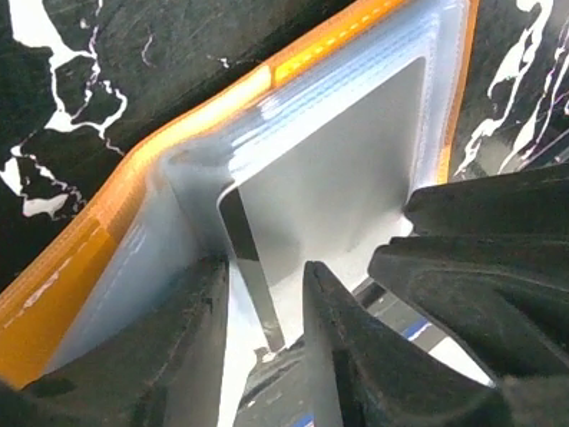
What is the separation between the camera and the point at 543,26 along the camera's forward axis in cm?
19.8

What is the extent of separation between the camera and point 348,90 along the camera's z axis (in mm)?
123

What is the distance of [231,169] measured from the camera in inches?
4.47

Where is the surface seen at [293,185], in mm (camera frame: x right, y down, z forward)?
(2, -6, 130)

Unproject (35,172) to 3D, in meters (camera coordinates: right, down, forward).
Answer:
(-0.041, -0.007, 0.100)

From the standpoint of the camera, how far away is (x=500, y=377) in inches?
6.12

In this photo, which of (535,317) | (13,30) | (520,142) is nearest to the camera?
(13,30)

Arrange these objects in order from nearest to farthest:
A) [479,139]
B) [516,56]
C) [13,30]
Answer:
[13,30]
[516,56]
[479,139]

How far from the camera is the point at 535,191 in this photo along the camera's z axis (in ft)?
0.494

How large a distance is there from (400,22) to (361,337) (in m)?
0.066

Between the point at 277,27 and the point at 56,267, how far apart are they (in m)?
0.060

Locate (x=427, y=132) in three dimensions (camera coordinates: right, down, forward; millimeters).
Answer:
(36, -21, 158)

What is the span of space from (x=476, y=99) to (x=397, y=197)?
0.054 m

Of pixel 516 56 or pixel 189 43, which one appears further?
pixel 516 56

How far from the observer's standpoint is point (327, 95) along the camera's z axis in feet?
0.396

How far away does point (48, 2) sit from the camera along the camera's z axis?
0.083 m

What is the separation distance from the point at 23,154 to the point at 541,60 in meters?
0.181

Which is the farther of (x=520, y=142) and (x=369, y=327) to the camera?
(x=520, y=142)

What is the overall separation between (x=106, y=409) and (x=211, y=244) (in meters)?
0.069

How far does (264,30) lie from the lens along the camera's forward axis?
115 mm

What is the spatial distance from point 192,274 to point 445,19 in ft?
0.243

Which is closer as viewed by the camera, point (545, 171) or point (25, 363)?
point (25, 363)

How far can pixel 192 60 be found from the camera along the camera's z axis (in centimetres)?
10.8
